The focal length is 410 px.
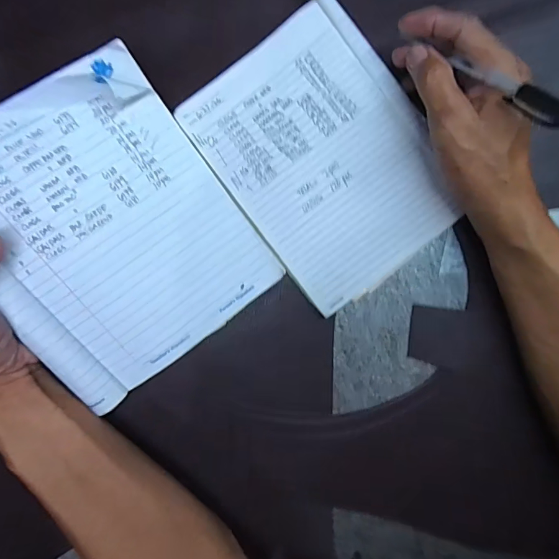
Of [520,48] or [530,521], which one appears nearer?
[520,48]

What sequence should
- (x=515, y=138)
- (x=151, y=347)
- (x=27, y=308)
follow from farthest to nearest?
(x=151, y=347) > (x=27, y=308) > (x=515, y=138)

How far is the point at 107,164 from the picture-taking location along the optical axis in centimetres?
29.1

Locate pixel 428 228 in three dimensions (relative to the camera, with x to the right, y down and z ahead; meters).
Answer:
(0.116, -0.040, 0.315)

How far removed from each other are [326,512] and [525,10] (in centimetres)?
43.3

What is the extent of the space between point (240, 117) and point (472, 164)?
17.2 cm

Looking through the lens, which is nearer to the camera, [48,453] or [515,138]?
[515,138]

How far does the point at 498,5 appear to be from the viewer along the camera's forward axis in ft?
1.015

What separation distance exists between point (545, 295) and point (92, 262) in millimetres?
311

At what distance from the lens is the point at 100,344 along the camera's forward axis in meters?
0.315

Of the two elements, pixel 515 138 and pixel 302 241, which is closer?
pixel 515 138

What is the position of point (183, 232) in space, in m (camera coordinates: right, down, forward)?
(-0.074, -0.037, 0.319)

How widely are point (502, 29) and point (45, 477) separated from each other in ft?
1.549

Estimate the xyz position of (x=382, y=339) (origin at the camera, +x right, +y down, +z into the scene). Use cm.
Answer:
(8.3, 4.8, 33.6)

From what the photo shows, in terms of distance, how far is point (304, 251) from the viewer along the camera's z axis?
325 millimetres

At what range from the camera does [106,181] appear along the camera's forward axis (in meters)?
0.292

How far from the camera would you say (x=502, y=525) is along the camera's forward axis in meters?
0.356

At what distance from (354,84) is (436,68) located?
0.070 metres

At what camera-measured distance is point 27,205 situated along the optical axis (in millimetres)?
278

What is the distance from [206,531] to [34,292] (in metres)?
0.213

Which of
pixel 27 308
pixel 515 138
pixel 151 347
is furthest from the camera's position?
pixel 151 347

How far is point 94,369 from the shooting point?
1.043 feet

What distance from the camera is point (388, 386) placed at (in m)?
0.338
